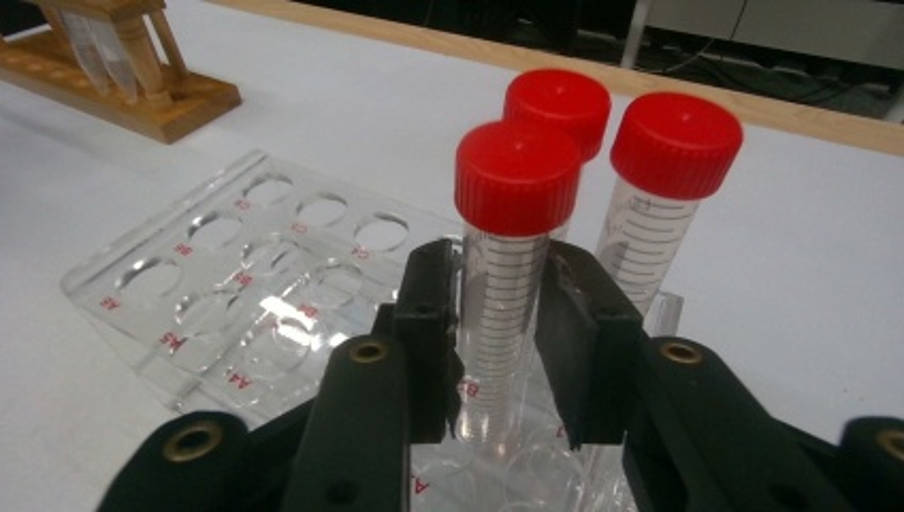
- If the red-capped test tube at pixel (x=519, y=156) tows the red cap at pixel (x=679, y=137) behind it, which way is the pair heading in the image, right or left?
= left
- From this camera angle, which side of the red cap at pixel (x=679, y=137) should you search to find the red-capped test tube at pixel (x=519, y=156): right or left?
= left
